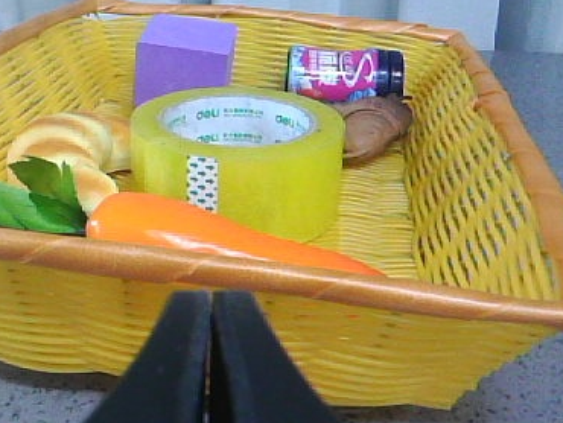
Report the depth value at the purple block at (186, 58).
464 millimetres.
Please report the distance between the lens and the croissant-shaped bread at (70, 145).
365 millimetres.
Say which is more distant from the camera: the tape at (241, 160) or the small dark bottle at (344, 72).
The small dark bottle.
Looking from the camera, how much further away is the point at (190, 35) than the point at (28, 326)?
229 millimetres.
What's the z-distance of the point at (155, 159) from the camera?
345 millimetres.
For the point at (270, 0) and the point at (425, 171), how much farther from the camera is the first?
295 millimetres.
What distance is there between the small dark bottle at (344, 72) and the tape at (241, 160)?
199 millimetres.
